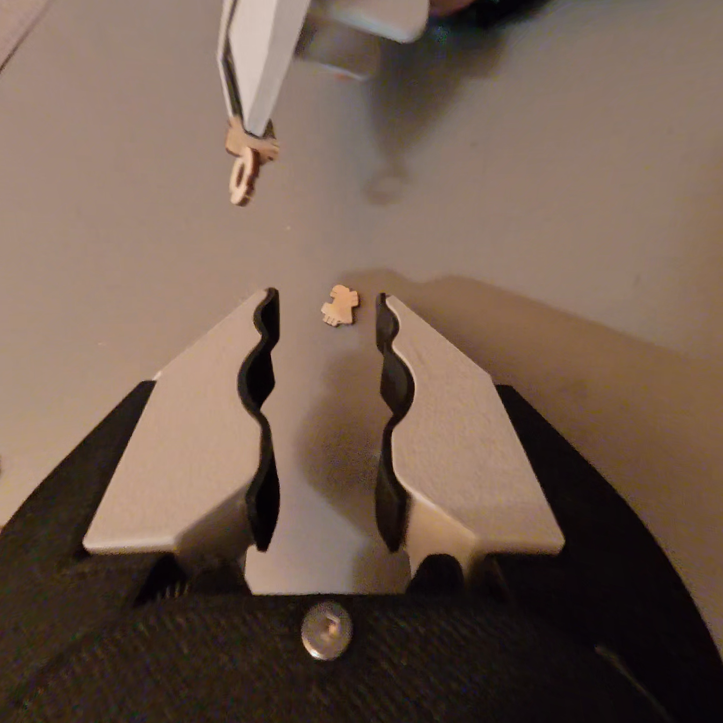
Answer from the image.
Say the depth of pixel (627, 15). Reply in plain English. Answer: Maybe 0.186 metres.
How far do you reckon pixel (626, 326) is from pixel (627, 15)? Reply in plain English. Answer: About 0.144 metres.
Determine the distance from pixel (368, 314) to pixel (568, 476). Reply in plain English. Answer: I'd say 0.106 metres.
Find the depth of pixel (368, 314). Reply in plain English. Answer: 0.171 metres from the camera.
Depth reading at pixel (215, 334)? Reply in plain English. Answer: It's roughly 0.107 metres from the lens.
the depth at pixel (568, 476)? Reply in plain English. Answer: 0.077 metres.
